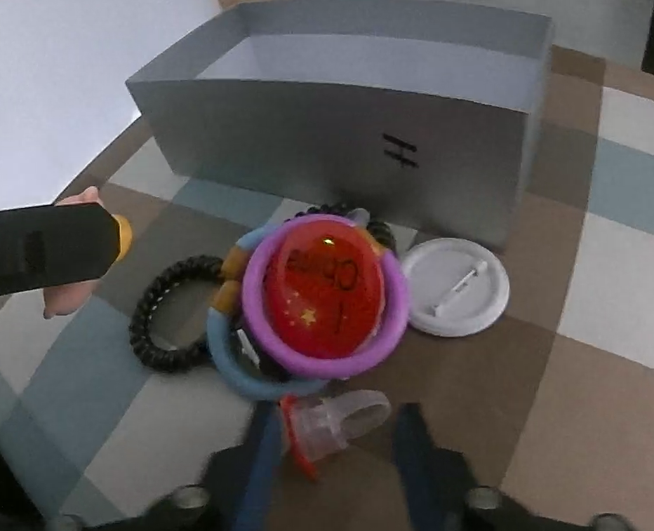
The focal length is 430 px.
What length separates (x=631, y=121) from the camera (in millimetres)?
191

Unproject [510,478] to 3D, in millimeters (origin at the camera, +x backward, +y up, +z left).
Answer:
(-107, -61, -53)

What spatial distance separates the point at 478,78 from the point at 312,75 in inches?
4.07

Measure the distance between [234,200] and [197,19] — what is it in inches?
43.94

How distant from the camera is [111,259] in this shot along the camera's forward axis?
0.099m

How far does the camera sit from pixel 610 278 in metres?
0.139

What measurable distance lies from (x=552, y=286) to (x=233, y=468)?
12.4 cm

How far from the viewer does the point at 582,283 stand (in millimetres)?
141

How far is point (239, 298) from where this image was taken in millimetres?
142

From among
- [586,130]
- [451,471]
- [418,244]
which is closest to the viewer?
[451,471]

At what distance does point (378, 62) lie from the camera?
221 mm

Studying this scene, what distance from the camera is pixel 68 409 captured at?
5.95 inches

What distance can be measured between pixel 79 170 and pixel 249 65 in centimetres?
90.2

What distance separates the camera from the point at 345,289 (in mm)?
126

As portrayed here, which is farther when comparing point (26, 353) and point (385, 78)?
point (385, 78)

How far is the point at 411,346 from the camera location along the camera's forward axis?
0.141 m

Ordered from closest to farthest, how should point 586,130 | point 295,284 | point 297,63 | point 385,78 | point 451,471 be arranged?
1. point 451,471
2. point 295,284
3. point 586,130
4. point 385,78
5. point 297,63

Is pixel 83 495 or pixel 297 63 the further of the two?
pixel 297 63

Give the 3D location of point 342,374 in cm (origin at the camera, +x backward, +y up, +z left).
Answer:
(-12.3, -3.2, -0.5)

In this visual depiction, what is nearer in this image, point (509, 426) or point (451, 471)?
point (451, 471)

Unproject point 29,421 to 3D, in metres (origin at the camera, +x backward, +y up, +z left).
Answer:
(-0.151, -0.066, 0.134)

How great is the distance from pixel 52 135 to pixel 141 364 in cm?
97.0

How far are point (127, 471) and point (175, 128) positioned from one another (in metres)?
0.154
